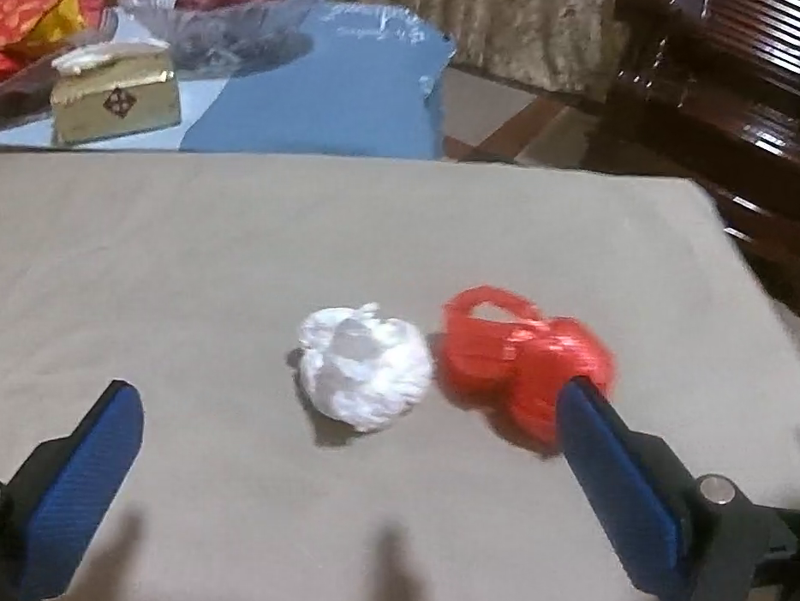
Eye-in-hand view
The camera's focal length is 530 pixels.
How wide is the white wad @ 365,367, so I know how far to open the claw?
[A] 62 millimeters
[B] 253 millimeters
[C] 125 millimeters
[D] 511 millimeters

A

From this vantage point, how far off is the worktop @ 8,267?
[A] 295 millimeters
[B] 516 millimeters
[C] 169 millimeters

A

How far does the red bag @ 522,357 lie from the point of view of this shot?
[A] 432 millimeters
[B] 210 millimeters

B

What's the as-the-crow-flies distance from the worktop @ 8,267 to the white wad @ 365,367?
[A] 560 millimeters
[B] 834 millimeters
[C] 375 millimeters
[D] 252 millimeters

D

